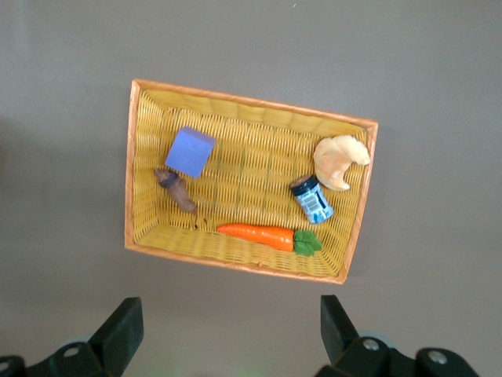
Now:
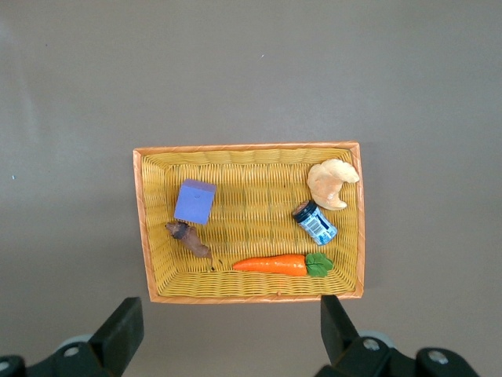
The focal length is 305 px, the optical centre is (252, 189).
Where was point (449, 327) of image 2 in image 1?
[419, 328]
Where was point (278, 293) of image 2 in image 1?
[259, 264]
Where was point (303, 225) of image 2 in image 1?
[299, 199]
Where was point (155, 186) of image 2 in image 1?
[150, 127]
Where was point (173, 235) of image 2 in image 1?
[161, 183]
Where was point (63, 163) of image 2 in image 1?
[52, 82]
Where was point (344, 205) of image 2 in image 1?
[347, 187]
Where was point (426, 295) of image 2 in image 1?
[406, 294]
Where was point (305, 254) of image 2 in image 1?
[295, 230]
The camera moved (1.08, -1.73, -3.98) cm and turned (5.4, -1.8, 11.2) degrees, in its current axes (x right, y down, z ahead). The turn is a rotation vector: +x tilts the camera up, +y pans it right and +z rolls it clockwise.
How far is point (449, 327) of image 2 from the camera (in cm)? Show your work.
In image 1: (419, 328)
Lens distortion: small
Without the rotation = (419, 328) rotated by (-5.4, 1.8, -11.2) degrees = (468, 328)
Parallax in x = 468 - 449 = 19 px
Pixels from centre = 468 - 252 = 216 px
Depth = (focal length * move right - pixels from centre * move ahead) / parallax = (305 * 1.08 - 216 * (-3.98)) / 19 = (329.4 - (-859.68)) / 19 = 1189.08 / 19 = 62.6 cm
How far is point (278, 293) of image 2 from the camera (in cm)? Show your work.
In image 1: (259, 264)
Lens distortion: small
Without the rotation = (259, 264) rotated by (-5.4, 1.8, -11.2) degrees = (287, 291)
Parallax in x = 287 - 278 = 9 px, too small to triangulate
Depth ≈ 55.7 cm
